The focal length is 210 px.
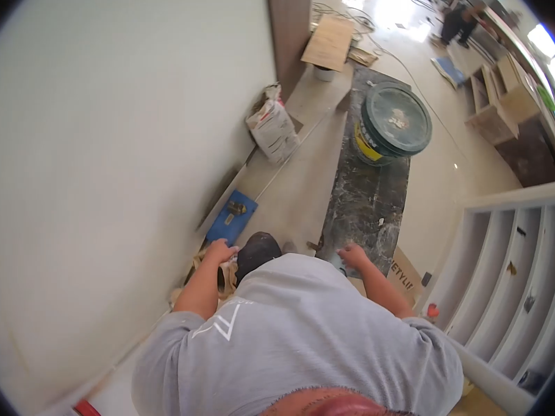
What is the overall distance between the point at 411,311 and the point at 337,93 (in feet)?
5.663

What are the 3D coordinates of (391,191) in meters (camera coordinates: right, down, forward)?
(0.567, -0.081, 0.948)

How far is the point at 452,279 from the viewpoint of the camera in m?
1.173

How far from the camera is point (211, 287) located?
503 mm

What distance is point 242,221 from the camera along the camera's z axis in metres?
1.307

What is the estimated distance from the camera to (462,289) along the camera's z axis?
110.3cm

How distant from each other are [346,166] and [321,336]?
871 millimetres

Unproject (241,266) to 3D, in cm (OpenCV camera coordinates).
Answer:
(-11.7, 19.5, 68.3)

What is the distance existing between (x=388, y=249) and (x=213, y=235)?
1036 millimetres

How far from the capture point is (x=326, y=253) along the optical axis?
3.080 feet

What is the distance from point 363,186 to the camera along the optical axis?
96.5cm

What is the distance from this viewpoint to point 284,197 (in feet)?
4.820

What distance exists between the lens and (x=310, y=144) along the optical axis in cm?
142.5

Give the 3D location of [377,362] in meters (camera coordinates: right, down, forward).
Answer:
(0.106, 0.161, 0.161)

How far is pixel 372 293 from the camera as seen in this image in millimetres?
538

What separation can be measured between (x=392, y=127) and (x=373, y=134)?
0.081 m

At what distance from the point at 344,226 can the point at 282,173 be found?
0.657 metres

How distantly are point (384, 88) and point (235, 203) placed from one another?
1046mm
